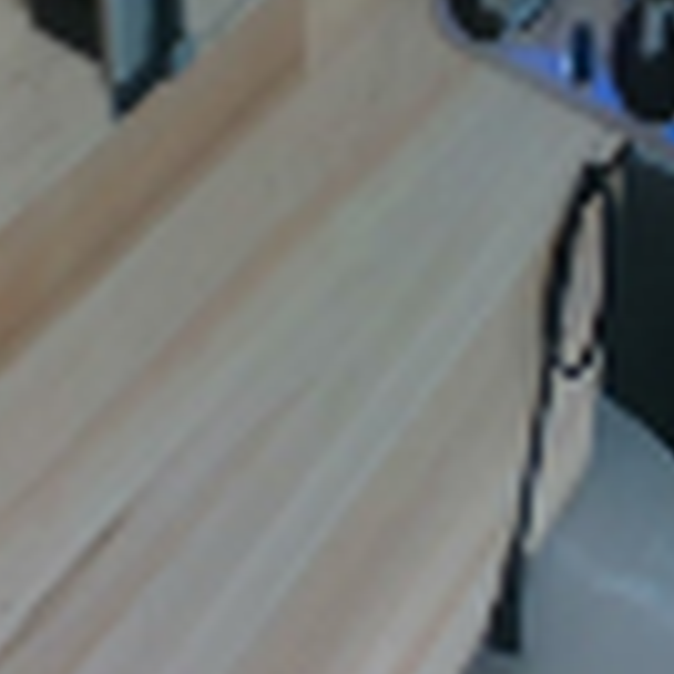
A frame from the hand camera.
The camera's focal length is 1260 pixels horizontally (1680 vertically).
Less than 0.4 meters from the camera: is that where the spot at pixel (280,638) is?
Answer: No
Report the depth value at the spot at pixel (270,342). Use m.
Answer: Approximately 0.497 meters
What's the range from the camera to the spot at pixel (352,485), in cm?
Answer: Approximately 58.8 centimeters
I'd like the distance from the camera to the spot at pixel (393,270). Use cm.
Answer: Approximately 56.0 centimeters
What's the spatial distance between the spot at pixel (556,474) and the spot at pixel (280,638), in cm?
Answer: Approximately 29.9 centimeters
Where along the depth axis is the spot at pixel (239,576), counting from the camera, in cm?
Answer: Approximately 52.8 centimeters
